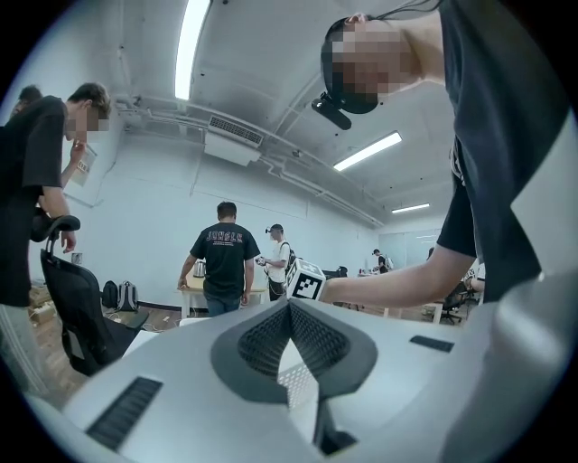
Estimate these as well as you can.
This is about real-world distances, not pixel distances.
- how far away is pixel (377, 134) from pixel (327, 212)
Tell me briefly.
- Straight-line distance, pixel (327, 212) to pixel (377, 134): 2.44 m.
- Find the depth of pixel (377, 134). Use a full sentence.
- The camera depth at pixel (377, 134) is 2.19 m.
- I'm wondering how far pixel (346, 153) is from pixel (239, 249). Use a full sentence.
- Going straight from pixel (239, 249) to pixel (346, 153) covers 3.32 m.
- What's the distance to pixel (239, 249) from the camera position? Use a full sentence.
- Seen from the camera, pixel (239, 249) lies at a depth of 1.05 m.
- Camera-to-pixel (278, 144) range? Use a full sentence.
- From the lens, pixel (278, 144) is about 2.62 m away.
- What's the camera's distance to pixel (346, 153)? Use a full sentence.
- Pixel (346, 153) is at a depth of 2.94 m.
